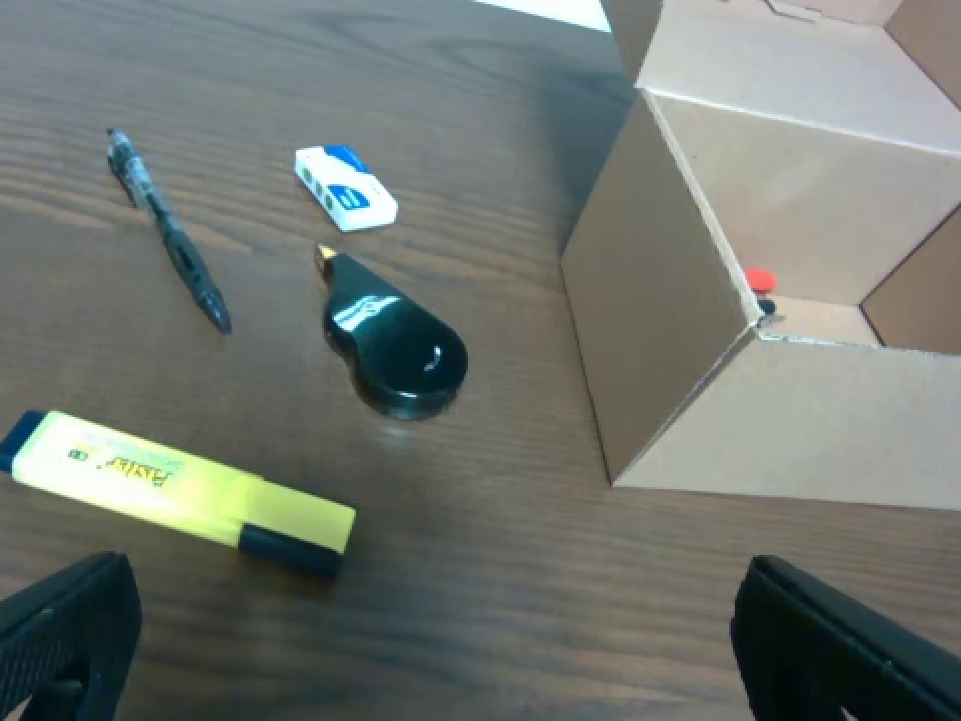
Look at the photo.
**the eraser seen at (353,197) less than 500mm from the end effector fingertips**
Yes

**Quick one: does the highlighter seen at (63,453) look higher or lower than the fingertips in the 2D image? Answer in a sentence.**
In the 2D image, the highlighter seen at (63,453) appears higher than the fingertips.

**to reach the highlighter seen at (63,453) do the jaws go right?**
No

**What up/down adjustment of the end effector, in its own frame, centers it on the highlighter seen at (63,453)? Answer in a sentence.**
For the arm to point straight at the highlighter seen at (63,453), its up/down shift in the tool frame is 1.8in down.

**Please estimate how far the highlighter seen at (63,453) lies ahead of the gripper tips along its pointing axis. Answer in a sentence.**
The gripper's remaining advance to be level with the highlighter seen at (63,453) is 4.0in.

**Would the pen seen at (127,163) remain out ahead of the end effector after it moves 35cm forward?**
No

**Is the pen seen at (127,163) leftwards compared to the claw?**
Yes

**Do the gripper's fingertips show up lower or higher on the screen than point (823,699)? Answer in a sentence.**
The gripper's fingertips are higher in the image.

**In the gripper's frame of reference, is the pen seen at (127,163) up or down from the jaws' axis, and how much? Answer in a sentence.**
The up/down move of the end effector in its own frame that lines it up with the pen seen at (127,163) is 0.9in up.

